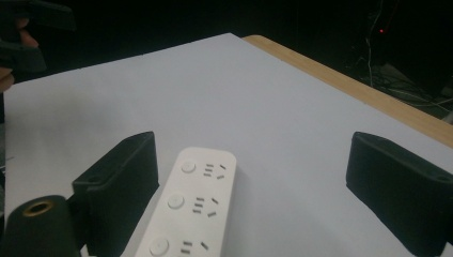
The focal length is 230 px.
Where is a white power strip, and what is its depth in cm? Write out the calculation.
Location: (187, 213)
Opposite edges: (159, 200), (227, 212)
Size in the image = √((227 - 159)² + (212 - 200)²) = 69 px
Real size ≈ 6.7 cm
Distance = focal length · real size / size in the image = 230 · 6.7 / 69 = 22.3 cm
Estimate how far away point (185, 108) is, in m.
0.380
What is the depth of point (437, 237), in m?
0.062
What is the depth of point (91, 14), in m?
0.496
